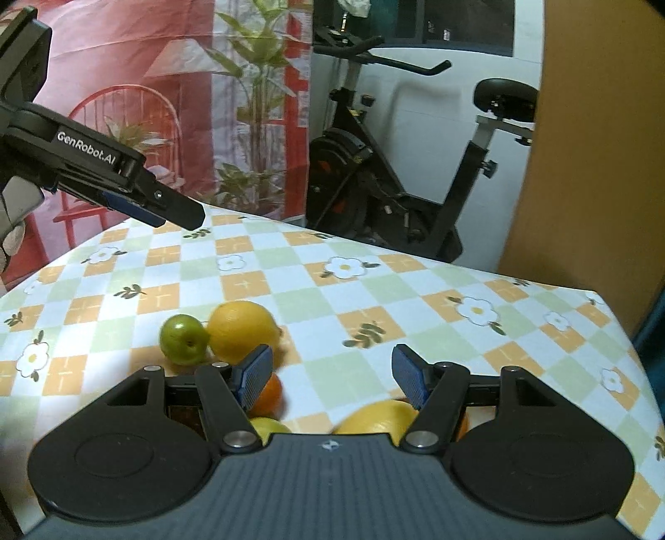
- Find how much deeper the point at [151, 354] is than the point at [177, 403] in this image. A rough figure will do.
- Approximately 7 inches.
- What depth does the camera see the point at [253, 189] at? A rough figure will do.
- Approximately 44 inches.
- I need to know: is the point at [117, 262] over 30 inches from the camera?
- No.
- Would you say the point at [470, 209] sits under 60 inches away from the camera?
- Yes.
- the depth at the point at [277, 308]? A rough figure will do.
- Approximately 13 inches.
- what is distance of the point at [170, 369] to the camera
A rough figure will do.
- Approximately 10 inches.
